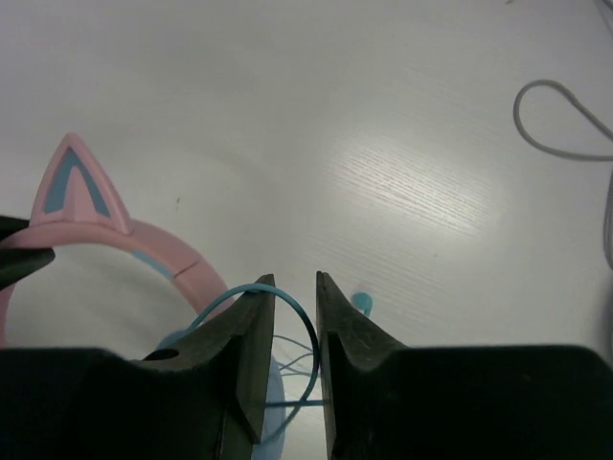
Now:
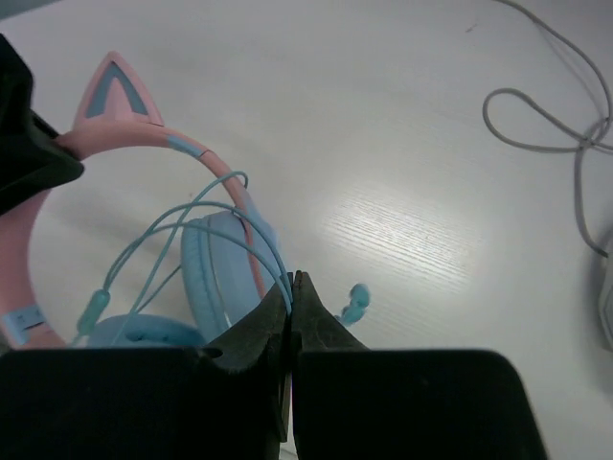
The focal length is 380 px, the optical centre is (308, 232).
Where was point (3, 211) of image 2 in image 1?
moved
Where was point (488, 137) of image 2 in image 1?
[515, 140]
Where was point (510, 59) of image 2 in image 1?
[555, 41]
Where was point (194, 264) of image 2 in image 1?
hidden
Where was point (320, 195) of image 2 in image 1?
[320, 204]
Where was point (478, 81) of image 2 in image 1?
[512, 70]
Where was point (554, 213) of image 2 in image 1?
[578, 232]
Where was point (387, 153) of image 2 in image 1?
[398, 157]
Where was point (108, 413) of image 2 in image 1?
on the gripper
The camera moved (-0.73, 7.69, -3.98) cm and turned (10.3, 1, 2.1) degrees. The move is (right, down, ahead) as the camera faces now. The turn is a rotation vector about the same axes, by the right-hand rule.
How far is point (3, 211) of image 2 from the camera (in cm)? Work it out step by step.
Same point in image 1: it moved, so can't triangulate
Depth ~ 20.0 cm
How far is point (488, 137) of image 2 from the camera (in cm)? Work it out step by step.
Same point in image 1: (515, 140)
Lens distortion: small
Without the rotation = (515, 140) rotated by (-10.3, -1, -2.1) degrees = (499, 203)
Disparity in y = 203 - 137 = 66 px
Pixels from centre = 203 - 232 = -29 px
Depth = (focal length * move down - pixels from centre * move ahead) / disparity = (380 * 7.69 - (-29) * (-3.98)) / 66 = (2922.2 - 115.42) / 66 = 2806.78 / 66 = 42.5 cm
